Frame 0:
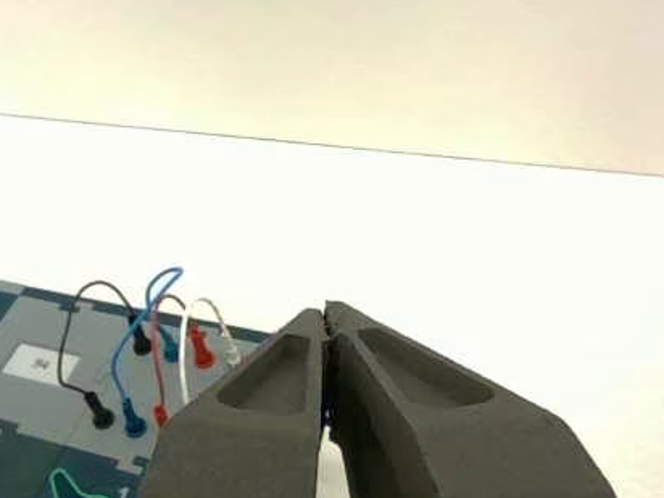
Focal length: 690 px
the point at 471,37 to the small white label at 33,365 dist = 45.7 centimetres.
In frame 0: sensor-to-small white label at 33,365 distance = 45.2 centimetres.
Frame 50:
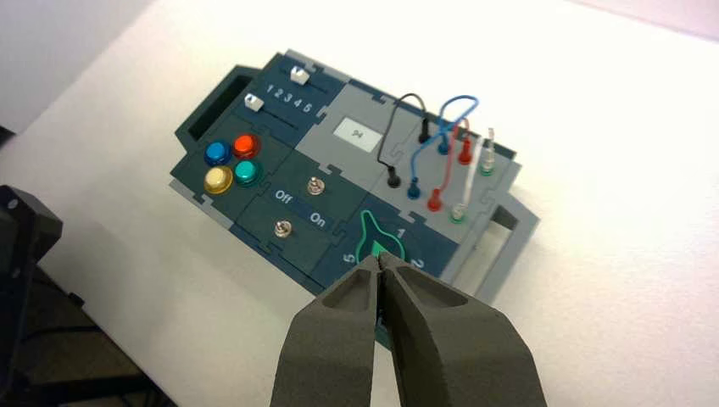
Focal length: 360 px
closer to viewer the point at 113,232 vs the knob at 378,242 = The knob at 378,242.
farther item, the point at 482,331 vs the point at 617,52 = The point at 617,52.
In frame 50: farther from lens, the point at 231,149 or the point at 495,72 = The point at 495,72.
